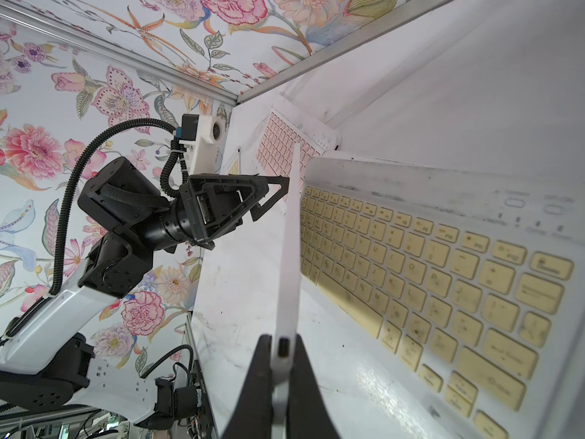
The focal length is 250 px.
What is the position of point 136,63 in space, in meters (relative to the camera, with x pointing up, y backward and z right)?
(0.408, -0.646, -0.438)

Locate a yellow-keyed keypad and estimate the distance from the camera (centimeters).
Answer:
(429, 266), 17.5 centimeters

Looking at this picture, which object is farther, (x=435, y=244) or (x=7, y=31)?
(x=7, y=31)

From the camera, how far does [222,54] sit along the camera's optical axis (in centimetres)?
53.6

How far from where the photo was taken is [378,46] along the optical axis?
293mm

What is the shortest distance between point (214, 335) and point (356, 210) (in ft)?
1.855

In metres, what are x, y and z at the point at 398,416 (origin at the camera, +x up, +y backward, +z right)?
(-0.158, -0.224, 0.091)

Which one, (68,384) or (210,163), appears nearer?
(210,163)

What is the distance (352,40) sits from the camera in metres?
0.354

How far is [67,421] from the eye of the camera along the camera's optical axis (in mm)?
383

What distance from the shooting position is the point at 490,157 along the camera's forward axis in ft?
0.622

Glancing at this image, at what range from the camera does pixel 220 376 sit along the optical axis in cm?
57.1

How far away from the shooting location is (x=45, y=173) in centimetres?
61.8

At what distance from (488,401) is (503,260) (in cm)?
7.2

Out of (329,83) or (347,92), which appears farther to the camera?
(329,83)

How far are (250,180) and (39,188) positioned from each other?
0.749m

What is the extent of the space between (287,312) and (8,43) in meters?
0.911

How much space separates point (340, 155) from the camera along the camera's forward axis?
321 millimetres
